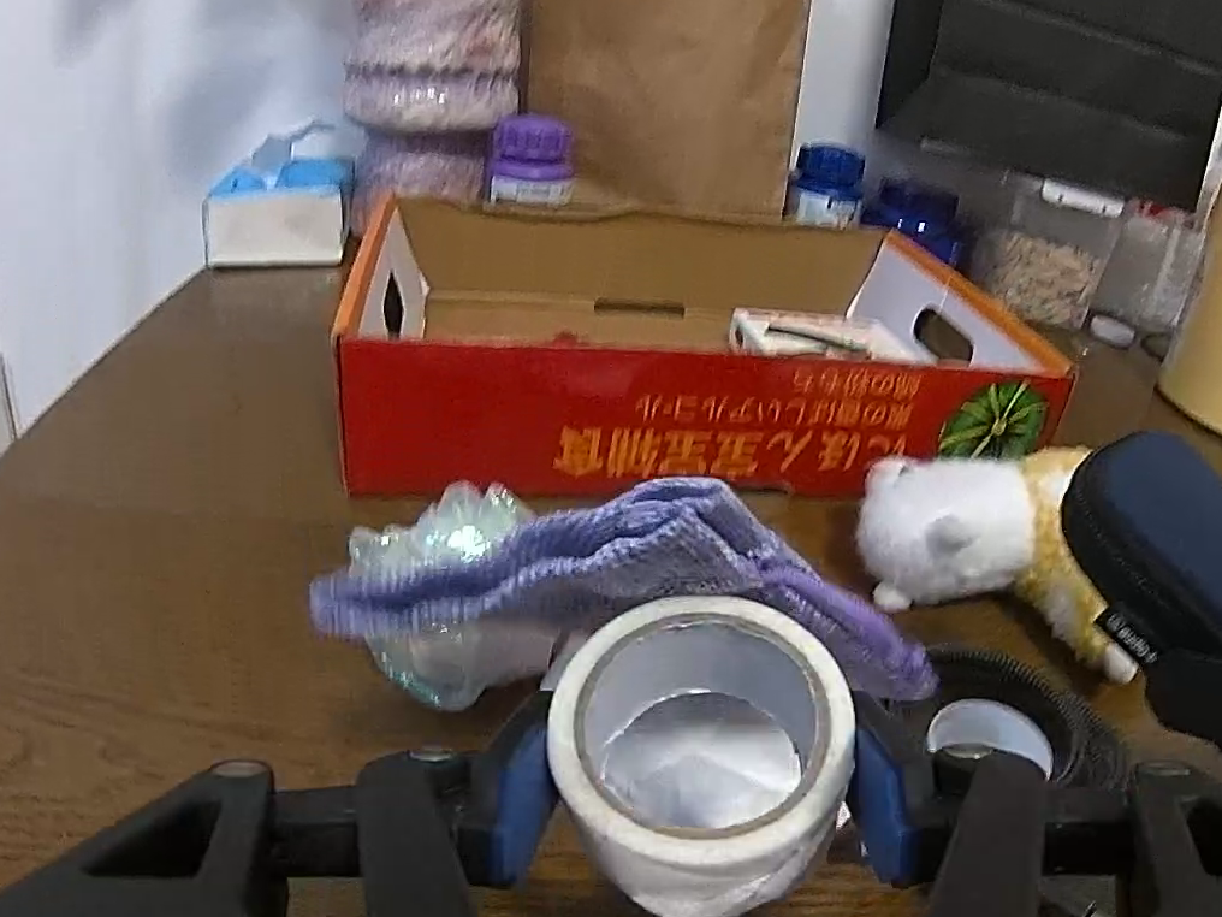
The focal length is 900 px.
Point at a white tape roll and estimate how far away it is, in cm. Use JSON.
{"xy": [700, 723], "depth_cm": 15.2}
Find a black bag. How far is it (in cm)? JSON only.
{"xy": [1068, 7], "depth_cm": 56.6}
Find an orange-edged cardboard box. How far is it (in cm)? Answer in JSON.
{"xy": [561, 349], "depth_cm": 33.3}
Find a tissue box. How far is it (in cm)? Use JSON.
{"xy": [279, 202], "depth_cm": 55.2}
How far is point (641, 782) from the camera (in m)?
0.144
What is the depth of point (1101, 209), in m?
0.643
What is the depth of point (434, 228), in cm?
51.3
